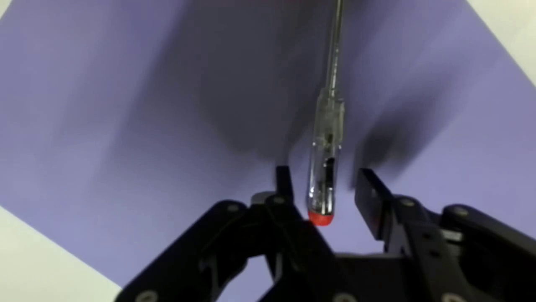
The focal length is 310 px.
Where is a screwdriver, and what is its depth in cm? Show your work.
Location: (328, 125)
Edges: (315, 111), (344, 114)
Size in pixels = sqrt((344 - 315)**2 + (114 - 111)**2) = 29 px
Physical size ~ 1.6 cm
Depth = focal length * physical size / size in pixels = 310 * 1.6 / 29 = 17.1 cm
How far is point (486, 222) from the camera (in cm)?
11.2
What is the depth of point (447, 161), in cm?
18.1
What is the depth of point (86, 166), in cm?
18.0
